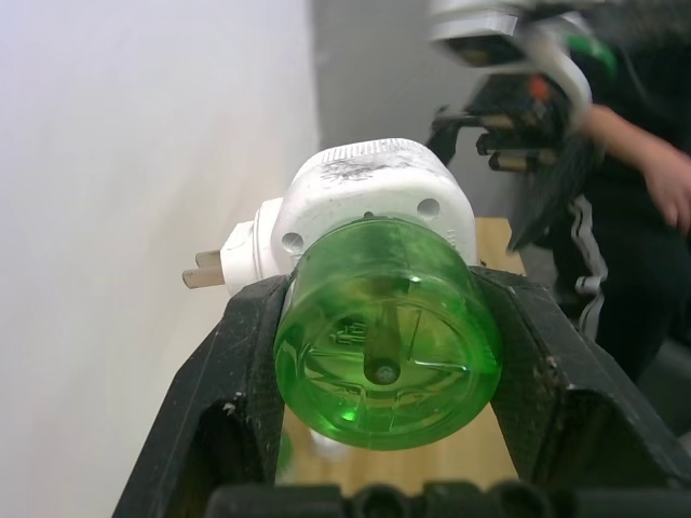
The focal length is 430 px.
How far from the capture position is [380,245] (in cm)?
8.3

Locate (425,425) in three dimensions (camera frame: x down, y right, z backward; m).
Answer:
(0.033, 0.017, -0.084)

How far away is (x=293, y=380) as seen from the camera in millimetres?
79

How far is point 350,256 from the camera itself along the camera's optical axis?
0.266 feet

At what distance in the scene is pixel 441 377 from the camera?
0.079 meters

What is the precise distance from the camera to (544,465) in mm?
66

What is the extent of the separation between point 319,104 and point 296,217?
0.631m

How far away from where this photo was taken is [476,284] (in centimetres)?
8.4

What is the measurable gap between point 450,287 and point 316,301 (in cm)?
2.3

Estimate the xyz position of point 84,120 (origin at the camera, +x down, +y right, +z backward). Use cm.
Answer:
(-7.0, -13.1, -21.8)

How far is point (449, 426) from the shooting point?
0.083 m

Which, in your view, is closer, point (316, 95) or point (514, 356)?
point (514, 356)

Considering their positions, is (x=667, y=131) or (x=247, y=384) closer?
(x=247, y=384)

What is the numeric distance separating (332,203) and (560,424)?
2.56 inches

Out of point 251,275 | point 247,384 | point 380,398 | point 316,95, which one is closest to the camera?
point 247,384

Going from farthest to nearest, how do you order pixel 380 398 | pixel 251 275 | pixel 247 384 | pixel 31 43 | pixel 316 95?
pixel 316 95
pixel 31 43
pixel 251 275
pixel 380 398
pixel 247 384

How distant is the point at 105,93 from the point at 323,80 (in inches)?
19.23

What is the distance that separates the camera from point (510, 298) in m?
0.076

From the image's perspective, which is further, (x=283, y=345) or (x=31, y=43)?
(x=31, y=43)

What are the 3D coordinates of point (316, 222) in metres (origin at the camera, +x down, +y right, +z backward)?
(-0.008, -0.006, -0.104)

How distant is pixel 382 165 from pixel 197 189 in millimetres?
261

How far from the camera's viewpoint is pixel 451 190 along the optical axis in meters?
0.103

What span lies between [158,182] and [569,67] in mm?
249
